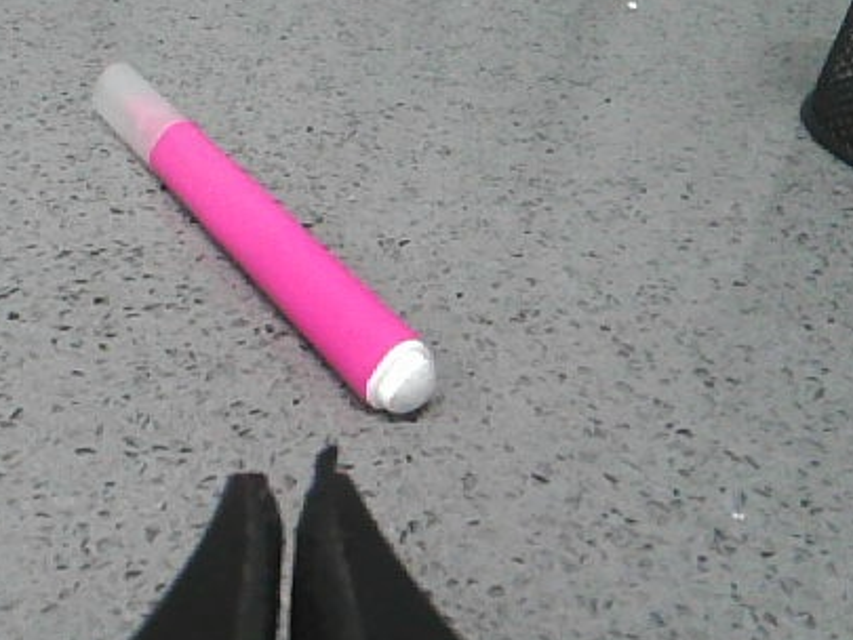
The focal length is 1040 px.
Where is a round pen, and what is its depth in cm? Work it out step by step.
Location: (262, 238)
Opposite edges: (237, 265), (289, 212)
Span in pixels = sqrt((289 - 237)^2 + (265 - 212)^2) = 74 px
Real span: about 1.6 cm
Depth = focal length * real span / span in pixels = 1040 * 1.6 / 74 = 22.5 cm
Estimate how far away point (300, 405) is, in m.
0.199
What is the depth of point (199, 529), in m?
0.172
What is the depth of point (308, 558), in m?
0.095
